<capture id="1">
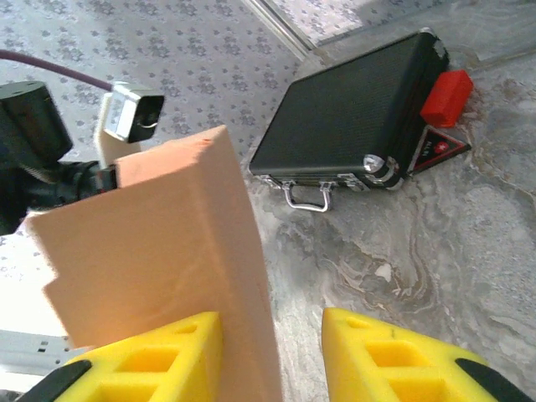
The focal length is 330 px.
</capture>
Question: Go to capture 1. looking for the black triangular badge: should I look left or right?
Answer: Right.

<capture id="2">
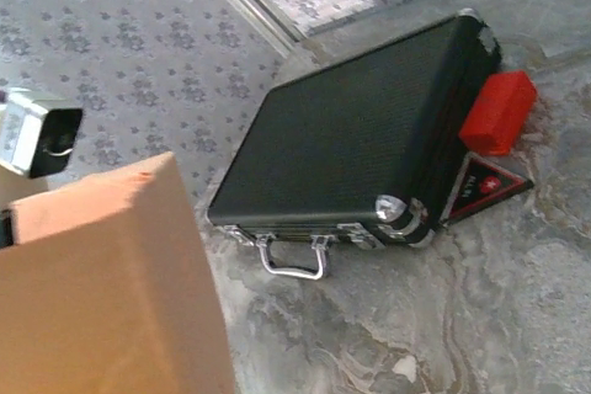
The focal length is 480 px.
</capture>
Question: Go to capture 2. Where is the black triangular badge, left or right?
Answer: Right.

